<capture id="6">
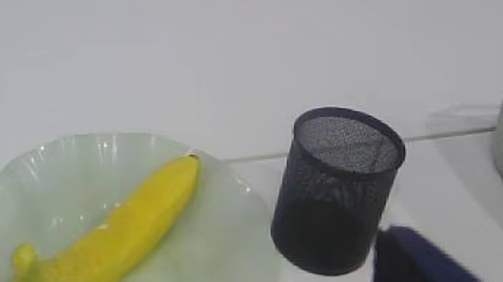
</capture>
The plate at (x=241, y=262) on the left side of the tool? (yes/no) no
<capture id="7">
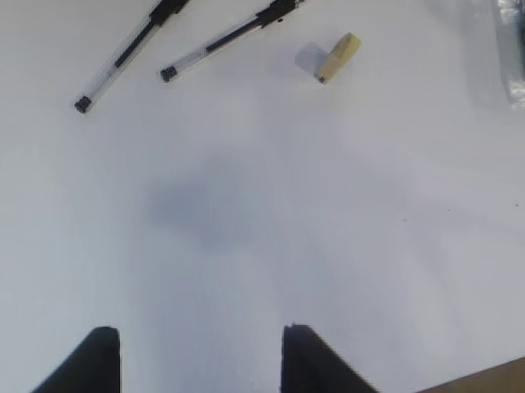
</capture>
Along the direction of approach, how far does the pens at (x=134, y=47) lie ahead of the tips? 27.6 cm
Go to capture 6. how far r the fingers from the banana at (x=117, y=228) 40.8 cm
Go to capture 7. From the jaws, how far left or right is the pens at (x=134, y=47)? left 4.4 cm
